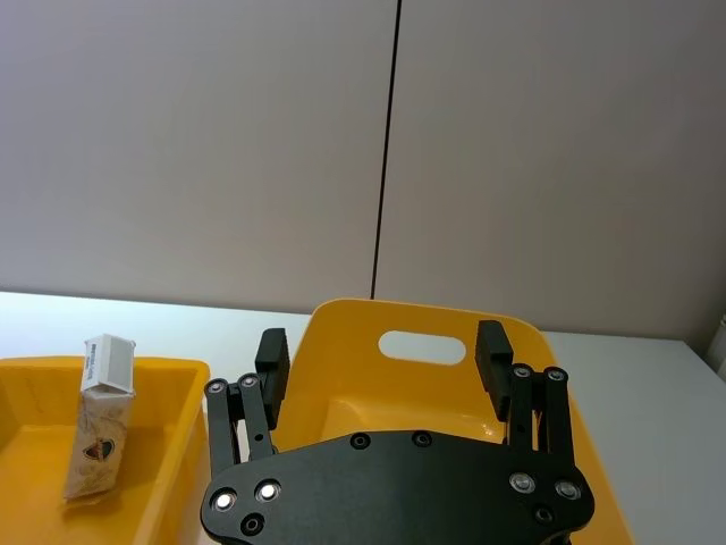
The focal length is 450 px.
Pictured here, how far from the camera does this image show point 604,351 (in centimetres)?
55.0

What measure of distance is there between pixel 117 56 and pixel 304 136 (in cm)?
19.3

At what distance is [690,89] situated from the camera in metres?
0.41

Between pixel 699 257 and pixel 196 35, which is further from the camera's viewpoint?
pixel 699 257

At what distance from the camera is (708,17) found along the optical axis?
1.258ft

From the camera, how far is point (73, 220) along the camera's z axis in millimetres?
525

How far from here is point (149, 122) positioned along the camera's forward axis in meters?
0.46

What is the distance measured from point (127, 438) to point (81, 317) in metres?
0.22

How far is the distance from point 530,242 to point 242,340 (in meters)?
0.36

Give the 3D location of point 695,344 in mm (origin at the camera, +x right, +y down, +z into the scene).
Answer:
(446, 98, 594)

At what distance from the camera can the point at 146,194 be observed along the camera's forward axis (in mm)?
506

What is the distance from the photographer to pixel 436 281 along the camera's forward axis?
56.1 centimetres

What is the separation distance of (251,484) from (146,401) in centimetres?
32.3

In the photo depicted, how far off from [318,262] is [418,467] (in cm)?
44.5

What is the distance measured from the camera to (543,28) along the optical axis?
39.3 centimetres

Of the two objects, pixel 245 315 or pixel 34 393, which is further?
pixel 245 315

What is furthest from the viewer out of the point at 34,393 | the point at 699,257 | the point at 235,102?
the point at 699,257

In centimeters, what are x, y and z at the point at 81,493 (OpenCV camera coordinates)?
(-21.1, 16.5, 32.8)

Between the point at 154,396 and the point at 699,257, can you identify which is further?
the point at 699,257

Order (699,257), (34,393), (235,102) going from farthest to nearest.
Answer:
(699,257) > (235,102) > (34,393)

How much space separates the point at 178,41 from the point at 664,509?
1.956 feet

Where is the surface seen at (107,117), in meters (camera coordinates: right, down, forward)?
(-0.267, -0.160, 0.459)

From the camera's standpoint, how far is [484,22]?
0.39m
